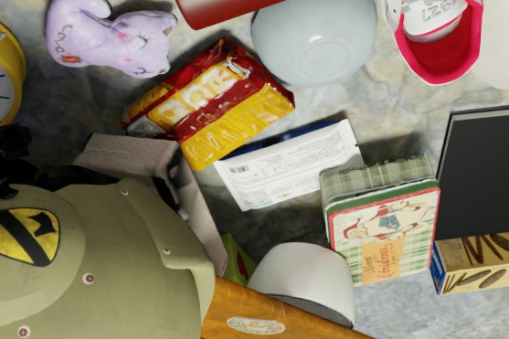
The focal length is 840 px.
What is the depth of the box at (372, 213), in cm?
88.0
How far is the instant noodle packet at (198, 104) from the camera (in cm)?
72.9
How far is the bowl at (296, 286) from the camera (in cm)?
86.5
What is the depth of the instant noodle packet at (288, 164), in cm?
81.9
